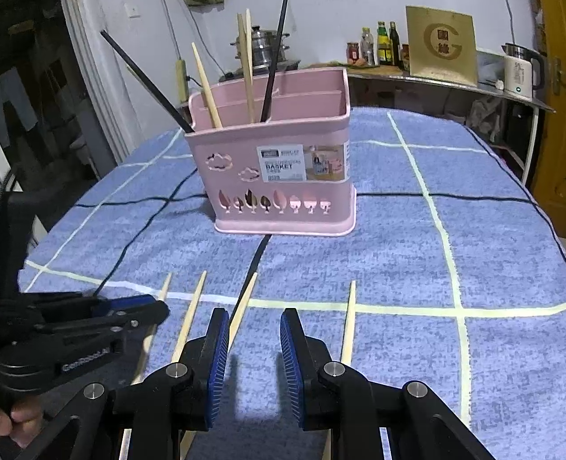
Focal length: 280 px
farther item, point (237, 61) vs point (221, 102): point (237, 61)
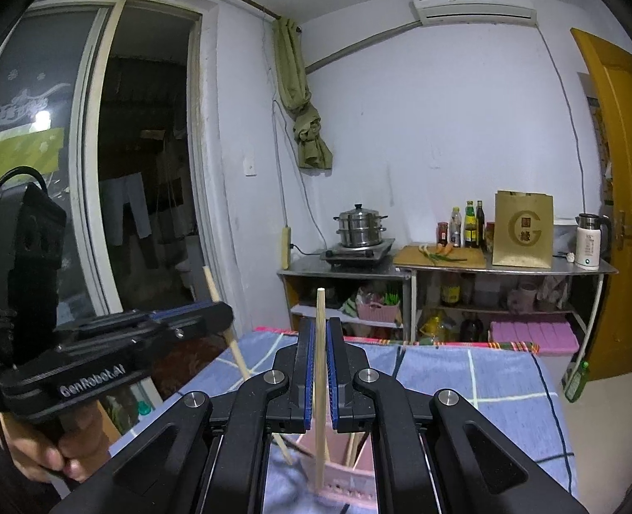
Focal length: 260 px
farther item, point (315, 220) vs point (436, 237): point (315, 220)
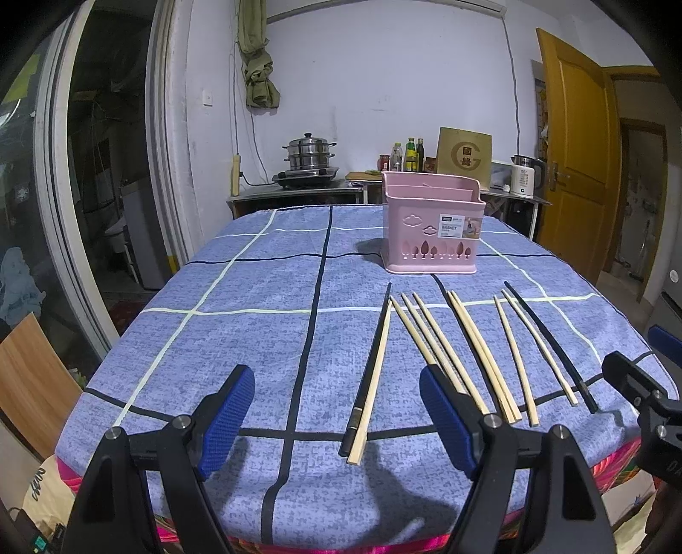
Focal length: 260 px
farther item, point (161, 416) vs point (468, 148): point (468, 148)
